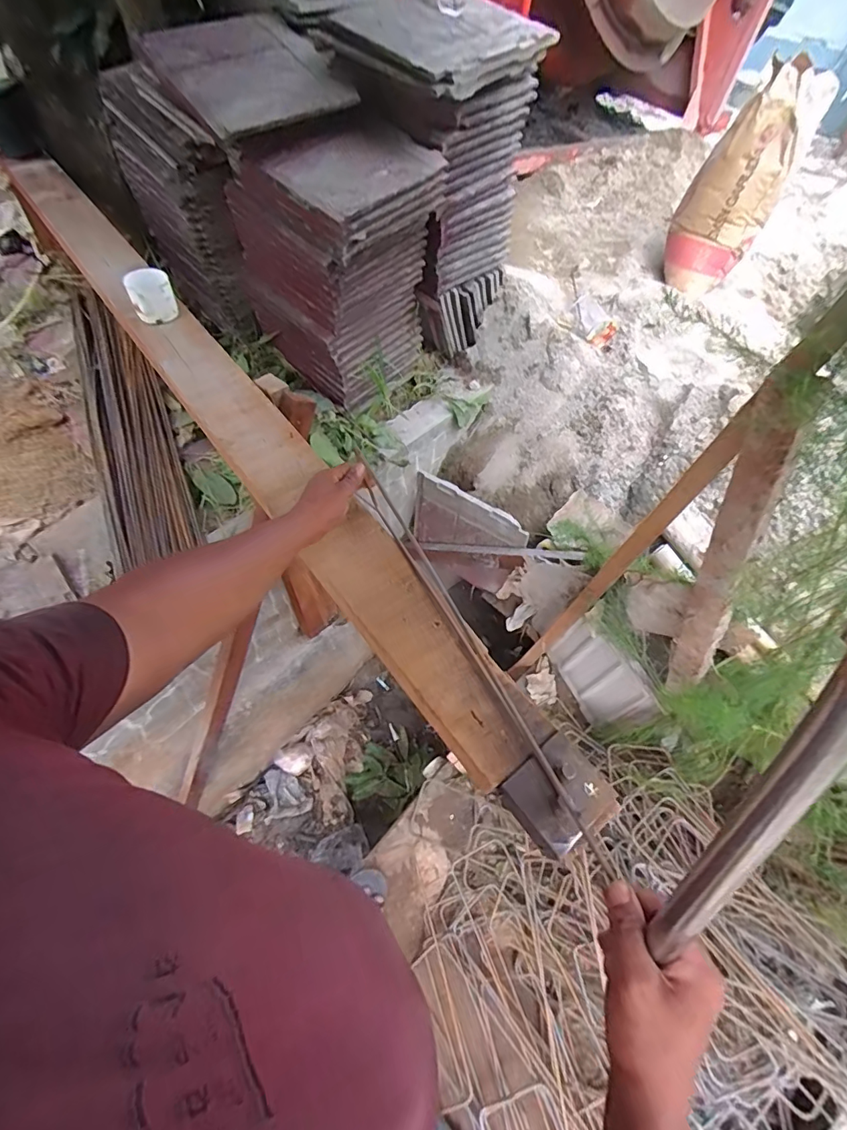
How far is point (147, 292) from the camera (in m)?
0.946
